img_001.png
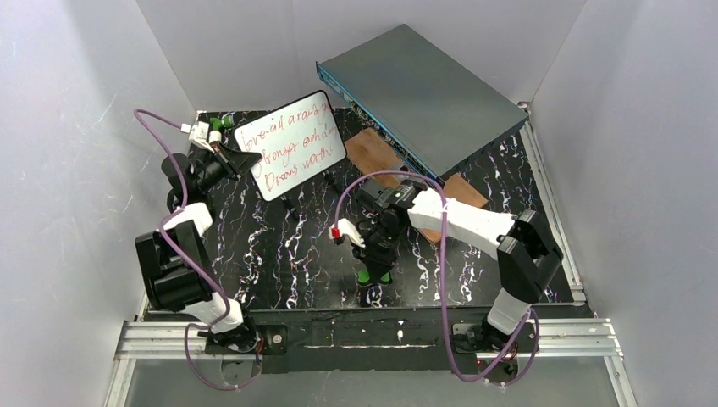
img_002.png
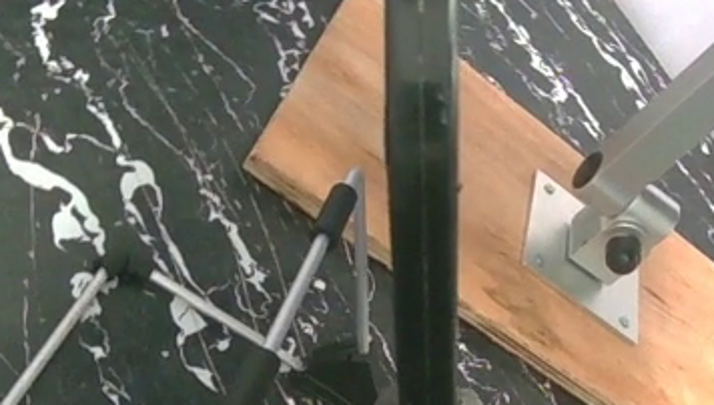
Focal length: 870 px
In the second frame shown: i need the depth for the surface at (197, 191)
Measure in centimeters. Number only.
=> 43.6
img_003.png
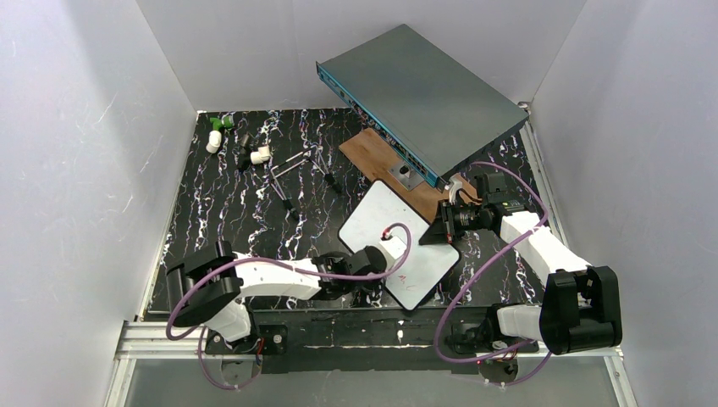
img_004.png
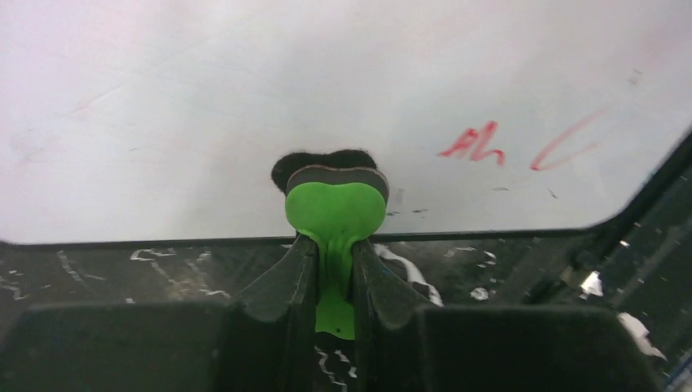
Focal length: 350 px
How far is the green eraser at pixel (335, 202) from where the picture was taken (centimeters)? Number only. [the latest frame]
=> 12.5
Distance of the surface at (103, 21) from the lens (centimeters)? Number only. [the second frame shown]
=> 47.3
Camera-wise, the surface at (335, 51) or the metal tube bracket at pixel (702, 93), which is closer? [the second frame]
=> metal tube bracket at pixel (702, 93)
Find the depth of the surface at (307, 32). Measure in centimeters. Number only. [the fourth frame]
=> 15.9
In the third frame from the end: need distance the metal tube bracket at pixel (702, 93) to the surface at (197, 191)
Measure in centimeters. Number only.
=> 27.6
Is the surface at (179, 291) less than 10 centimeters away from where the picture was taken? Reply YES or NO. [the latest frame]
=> NO
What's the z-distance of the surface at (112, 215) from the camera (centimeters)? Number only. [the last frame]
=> 17.3
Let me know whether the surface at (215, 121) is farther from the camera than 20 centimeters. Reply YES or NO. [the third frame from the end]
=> YES
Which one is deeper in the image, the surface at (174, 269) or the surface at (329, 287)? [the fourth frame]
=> surface at (174, 269)
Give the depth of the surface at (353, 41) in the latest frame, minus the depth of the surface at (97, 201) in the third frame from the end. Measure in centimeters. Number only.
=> -24.1
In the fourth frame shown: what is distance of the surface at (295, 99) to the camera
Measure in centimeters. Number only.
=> 16.3
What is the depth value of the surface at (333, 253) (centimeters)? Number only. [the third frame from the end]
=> 46.4
